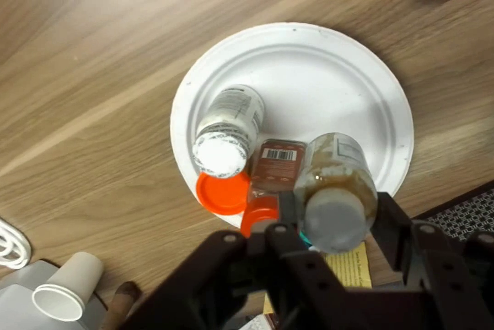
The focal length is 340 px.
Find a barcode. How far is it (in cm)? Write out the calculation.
Location: (274, 154)
Endpoints: (262, 153), (296, 155)
Size in pixels = √((296 − 262)² + (155 − 153)²) = 34 px
Actual size ≈ 3.0 cm
Distance from the camera = focal length × actual size / size in pixels = 340 × 3.0 / 34 = 30.0 cm
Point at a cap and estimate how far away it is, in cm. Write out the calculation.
Location: (335, 223)
Endpoints: (335, 188), (335, 253)
Size in pixels = 253 − 188 = 65 px
Actual size ≈ 3.1 cm
Distance from the camera = focal length × actual size / size in pixels = 340 × 3.1 / 65 = 16.2 cm
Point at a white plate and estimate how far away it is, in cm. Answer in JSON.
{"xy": [327, 86], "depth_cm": 28.8}
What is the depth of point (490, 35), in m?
0.25
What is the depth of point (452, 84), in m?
0.28
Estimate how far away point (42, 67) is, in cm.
31.6
